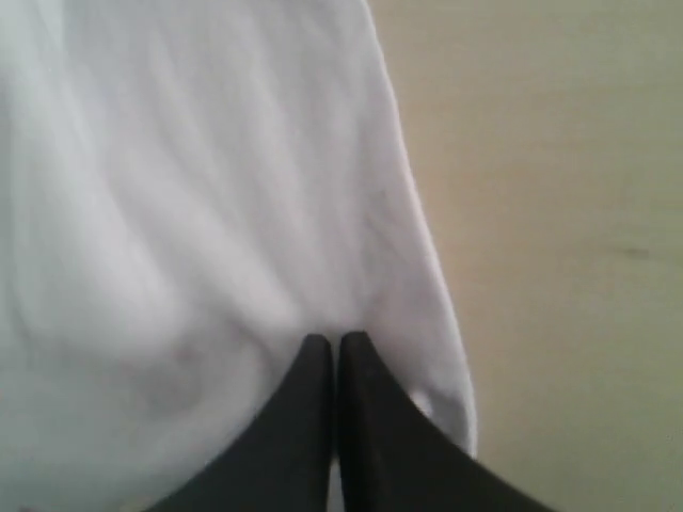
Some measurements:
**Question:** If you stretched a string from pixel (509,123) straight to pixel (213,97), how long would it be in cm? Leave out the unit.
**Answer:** 7.0

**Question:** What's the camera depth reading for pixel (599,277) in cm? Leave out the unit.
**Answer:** 11.4

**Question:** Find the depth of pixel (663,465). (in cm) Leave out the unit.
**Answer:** 11.2

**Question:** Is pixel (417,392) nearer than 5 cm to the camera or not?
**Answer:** No

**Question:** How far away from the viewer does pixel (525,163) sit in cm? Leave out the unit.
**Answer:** 11.8

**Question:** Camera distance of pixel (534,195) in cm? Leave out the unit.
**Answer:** 11.7

